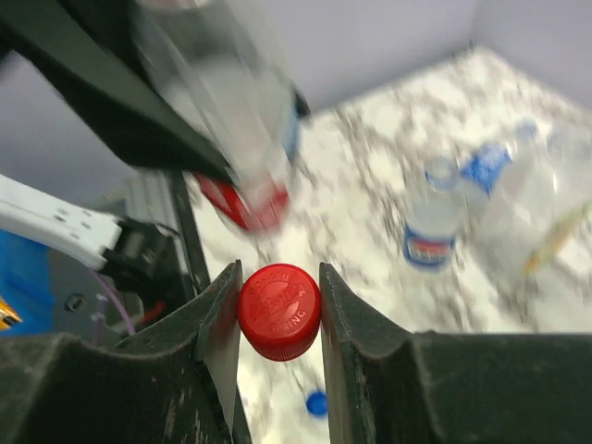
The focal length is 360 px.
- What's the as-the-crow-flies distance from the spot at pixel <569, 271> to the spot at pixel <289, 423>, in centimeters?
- 42.1 centimeters
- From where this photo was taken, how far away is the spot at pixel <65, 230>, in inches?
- 17.3 inches
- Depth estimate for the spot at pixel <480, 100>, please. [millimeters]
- 702 millimeters
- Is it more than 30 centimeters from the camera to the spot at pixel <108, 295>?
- yes
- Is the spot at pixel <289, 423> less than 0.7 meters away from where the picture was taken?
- yes
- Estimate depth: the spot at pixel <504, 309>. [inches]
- 18.6 inches
